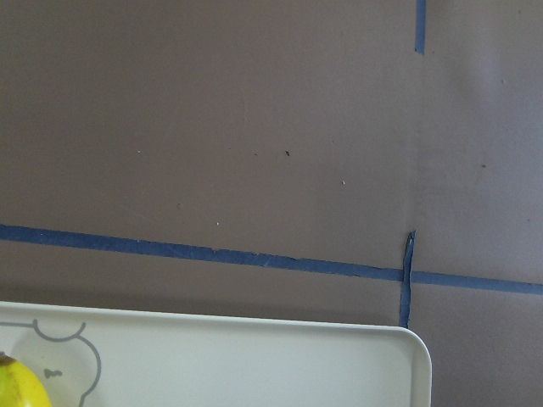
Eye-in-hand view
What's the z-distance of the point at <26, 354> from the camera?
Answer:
250 mm
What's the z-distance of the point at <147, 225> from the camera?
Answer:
282 mm
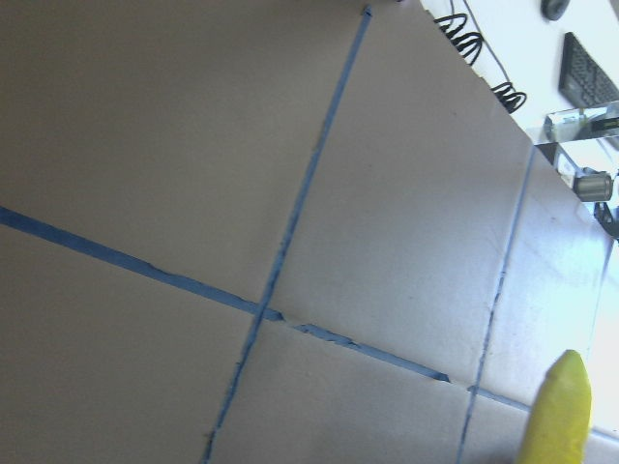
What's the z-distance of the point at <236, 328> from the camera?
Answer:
377 mm
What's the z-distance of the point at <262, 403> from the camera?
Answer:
394 mm
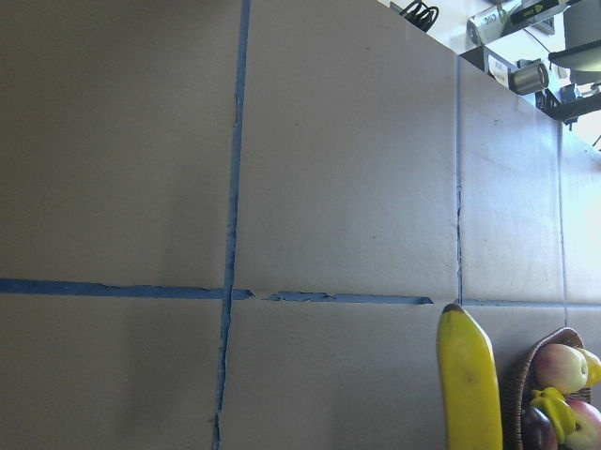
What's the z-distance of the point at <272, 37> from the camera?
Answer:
470 mm
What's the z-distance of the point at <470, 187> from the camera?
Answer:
702 mm
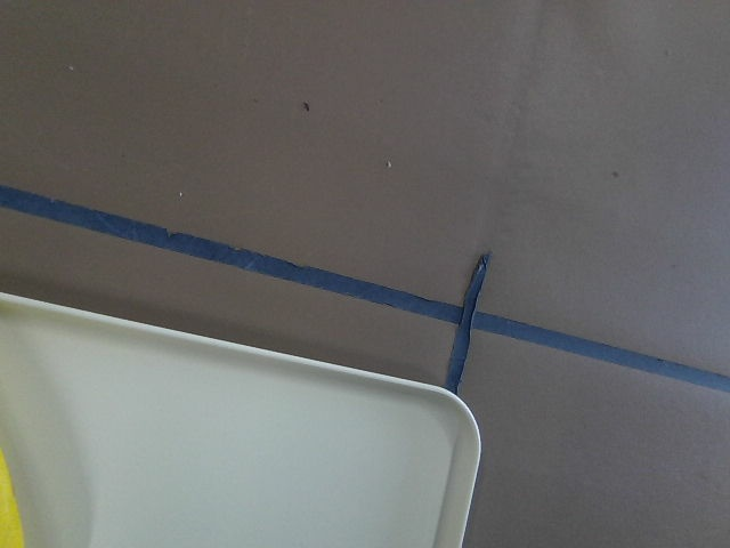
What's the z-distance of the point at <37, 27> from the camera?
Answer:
251 mm
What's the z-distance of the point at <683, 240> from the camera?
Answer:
345 mm
